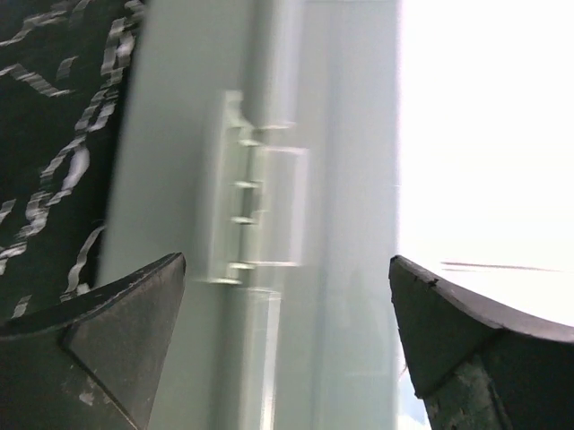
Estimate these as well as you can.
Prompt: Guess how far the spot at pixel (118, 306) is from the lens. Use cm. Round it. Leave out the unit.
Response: 9

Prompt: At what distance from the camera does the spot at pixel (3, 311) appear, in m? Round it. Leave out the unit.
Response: 0.16

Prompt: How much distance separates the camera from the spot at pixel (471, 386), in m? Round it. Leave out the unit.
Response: 0.08

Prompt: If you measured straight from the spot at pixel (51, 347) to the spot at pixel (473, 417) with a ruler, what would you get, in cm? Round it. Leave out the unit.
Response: 9

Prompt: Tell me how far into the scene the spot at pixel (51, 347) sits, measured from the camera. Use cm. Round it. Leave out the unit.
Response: 7

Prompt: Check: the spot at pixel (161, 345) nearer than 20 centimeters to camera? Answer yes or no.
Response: yes

